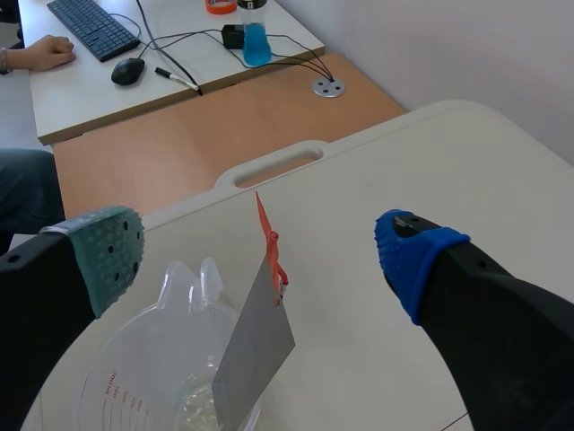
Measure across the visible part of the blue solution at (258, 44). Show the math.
Actual size ≈ 5.7 cm
Endpoints: (244, 44), (268, 44)
Apparent size = 268 − 244 = 24 px
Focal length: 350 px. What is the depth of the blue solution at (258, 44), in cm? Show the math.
Distance from the camera = focal length × actual size ÷ apparent size = 350 × 5.7 ÷ 24 = 83.1 cm
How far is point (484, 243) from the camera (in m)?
0.315
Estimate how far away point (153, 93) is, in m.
0.787
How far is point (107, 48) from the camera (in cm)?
88.0
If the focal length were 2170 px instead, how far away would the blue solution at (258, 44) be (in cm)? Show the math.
Distance from the camera = focal length × actual size ÷ apparent size = 2170 × 5.7 ÷ 24 = 515.4 cm
